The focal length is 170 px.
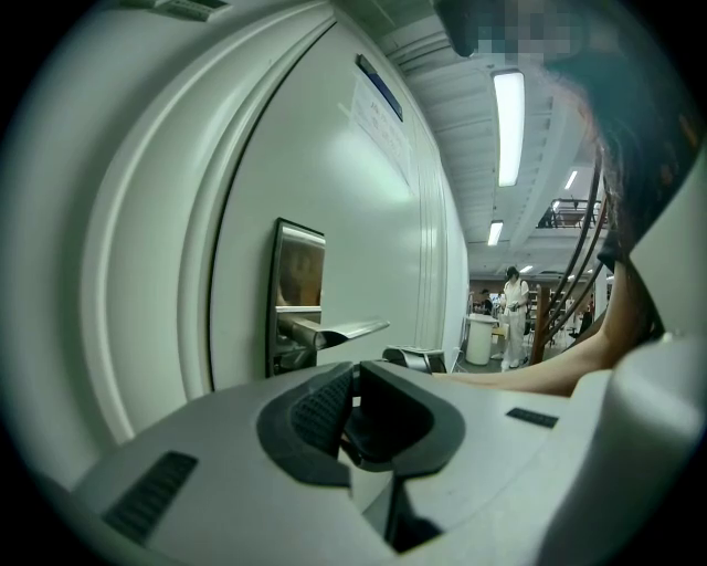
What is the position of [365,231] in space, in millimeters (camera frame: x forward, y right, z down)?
(298, 18, -94)

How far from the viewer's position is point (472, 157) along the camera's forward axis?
4.161 ft

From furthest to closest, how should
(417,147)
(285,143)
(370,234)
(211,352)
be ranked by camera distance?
1. (417,147)
2. (370,234)
3. (285,143)
4. (211,352)

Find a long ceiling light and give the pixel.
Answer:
[508,127]

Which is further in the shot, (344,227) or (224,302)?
(344,227)

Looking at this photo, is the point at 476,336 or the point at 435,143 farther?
the point at 476,336

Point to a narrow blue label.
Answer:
(379, 85)

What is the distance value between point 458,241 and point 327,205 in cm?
206.4

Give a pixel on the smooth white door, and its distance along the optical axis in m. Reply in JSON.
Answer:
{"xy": [333, 222], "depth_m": 0.235}

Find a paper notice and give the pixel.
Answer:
[381, 127]

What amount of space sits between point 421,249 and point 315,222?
17.87 inches

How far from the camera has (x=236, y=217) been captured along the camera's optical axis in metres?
0.136

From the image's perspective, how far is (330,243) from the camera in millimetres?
233

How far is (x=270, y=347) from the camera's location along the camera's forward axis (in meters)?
0.157

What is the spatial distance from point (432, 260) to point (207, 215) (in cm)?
73.3

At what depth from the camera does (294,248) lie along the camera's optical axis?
17.8 cm

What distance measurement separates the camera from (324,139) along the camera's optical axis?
0.693 ft

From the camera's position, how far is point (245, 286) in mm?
147

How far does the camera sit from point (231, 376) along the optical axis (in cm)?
13.1

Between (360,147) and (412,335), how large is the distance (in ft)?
1.740

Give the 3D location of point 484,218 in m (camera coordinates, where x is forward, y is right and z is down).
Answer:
(2.351, 2.227, -1.111)
